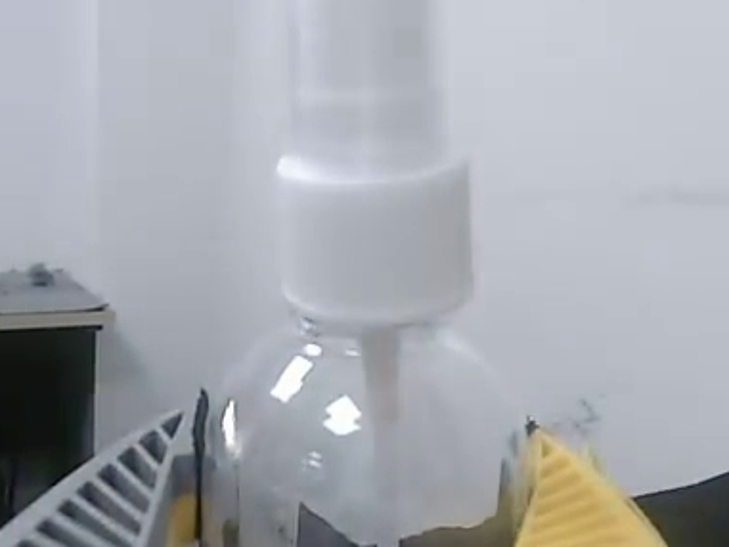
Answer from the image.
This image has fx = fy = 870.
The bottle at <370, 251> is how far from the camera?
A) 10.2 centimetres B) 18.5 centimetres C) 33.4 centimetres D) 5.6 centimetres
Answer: A
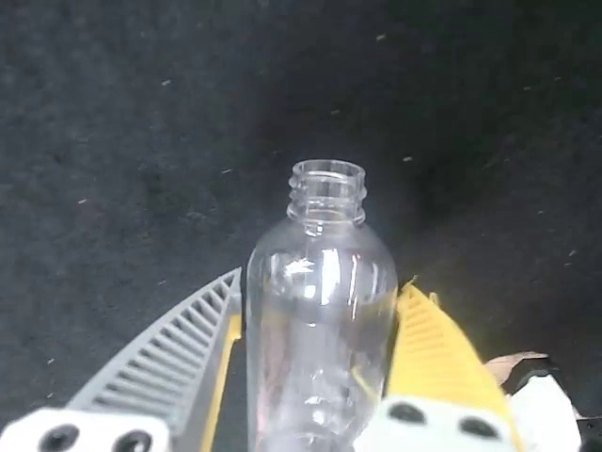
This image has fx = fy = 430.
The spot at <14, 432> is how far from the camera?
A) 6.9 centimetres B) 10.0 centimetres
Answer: A
